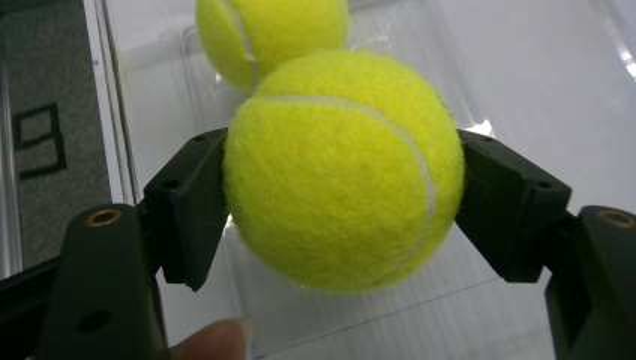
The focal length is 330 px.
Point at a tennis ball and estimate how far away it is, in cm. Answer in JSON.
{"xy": [342, 161], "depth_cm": 7.7}
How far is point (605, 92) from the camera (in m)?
0.181
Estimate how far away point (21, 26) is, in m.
1.014
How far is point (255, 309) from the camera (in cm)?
15.4
